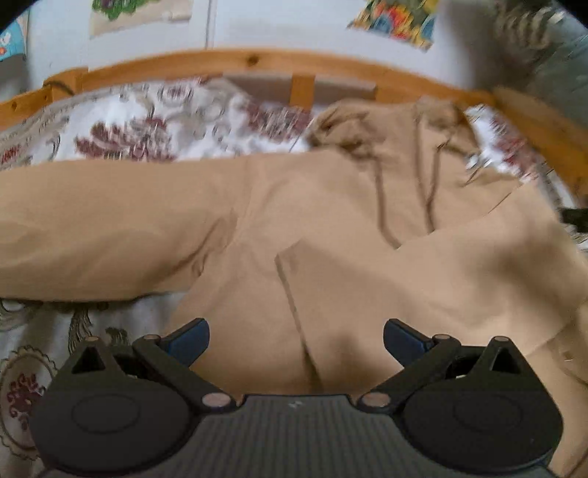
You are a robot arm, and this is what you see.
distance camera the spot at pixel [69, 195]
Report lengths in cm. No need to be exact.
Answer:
20 cm.
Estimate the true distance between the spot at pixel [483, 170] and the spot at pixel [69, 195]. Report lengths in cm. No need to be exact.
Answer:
57 cm.
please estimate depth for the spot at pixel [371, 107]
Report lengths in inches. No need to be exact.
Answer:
15 in.
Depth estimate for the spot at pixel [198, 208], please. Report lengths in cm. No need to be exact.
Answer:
27 cm.
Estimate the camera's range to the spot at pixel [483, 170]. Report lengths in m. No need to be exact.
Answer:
0.36 m.
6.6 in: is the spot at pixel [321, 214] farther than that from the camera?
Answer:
Yep.
